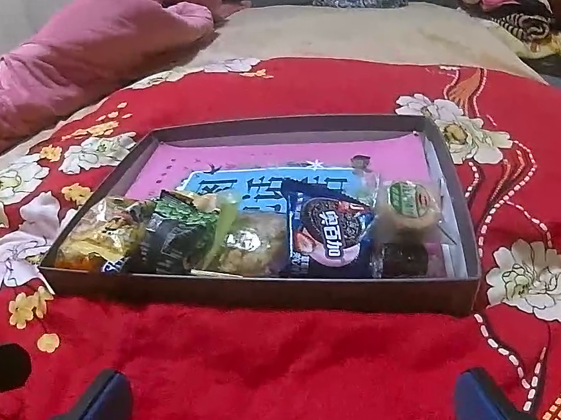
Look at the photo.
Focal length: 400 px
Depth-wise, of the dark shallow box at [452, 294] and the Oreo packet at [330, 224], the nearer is the dark shallow box.
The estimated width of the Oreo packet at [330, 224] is 2.0 inches.
